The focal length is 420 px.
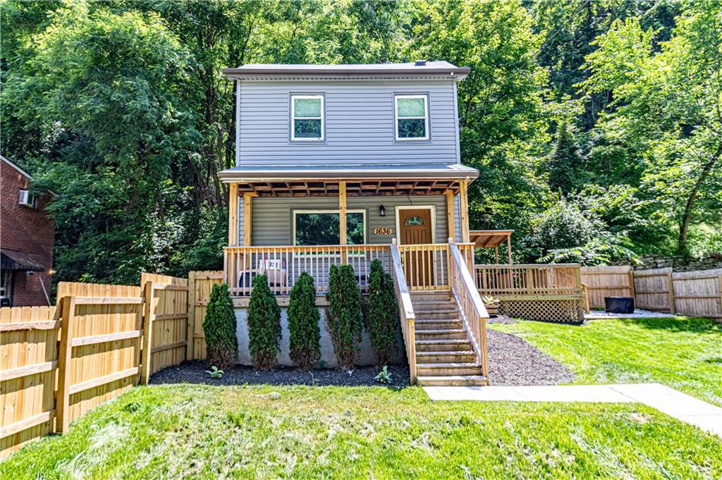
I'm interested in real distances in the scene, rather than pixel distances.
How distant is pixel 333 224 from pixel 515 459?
866 centimetres

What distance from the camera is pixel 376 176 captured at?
9586mm

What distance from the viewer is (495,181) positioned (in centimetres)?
1708

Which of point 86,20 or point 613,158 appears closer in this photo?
point 86,20

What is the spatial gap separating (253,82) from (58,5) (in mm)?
11751

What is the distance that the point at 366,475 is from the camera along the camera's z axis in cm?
387

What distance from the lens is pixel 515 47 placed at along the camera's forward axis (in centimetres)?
1814

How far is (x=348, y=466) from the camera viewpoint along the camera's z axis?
3.98 meters

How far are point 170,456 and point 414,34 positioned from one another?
21.3 meters

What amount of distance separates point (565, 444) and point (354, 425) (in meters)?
2.19

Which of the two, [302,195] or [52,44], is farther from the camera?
[52,44]

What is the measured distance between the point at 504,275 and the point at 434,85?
588 centimetres

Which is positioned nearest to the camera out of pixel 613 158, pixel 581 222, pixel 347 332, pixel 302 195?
pixel 347 332

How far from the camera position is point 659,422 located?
190 inches

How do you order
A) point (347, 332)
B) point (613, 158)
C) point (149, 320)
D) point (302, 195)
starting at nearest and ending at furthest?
point (149, 320)
point (347, 332)
point (302, 195)
point (613, 158)

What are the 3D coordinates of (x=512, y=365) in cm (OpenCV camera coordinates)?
(267, 221, 742)

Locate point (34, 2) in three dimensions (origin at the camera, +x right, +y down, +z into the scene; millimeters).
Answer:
(-13067, -9500, 16828)

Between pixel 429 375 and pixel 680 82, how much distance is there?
64.2ft

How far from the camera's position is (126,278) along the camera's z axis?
15.5 m

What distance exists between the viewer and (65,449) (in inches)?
156

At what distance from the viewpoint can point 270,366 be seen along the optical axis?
24.5ft

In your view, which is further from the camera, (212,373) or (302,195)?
(302,195)

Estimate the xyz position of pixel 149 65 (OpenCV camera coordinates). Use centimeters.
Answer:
(-755, -625, 1505)
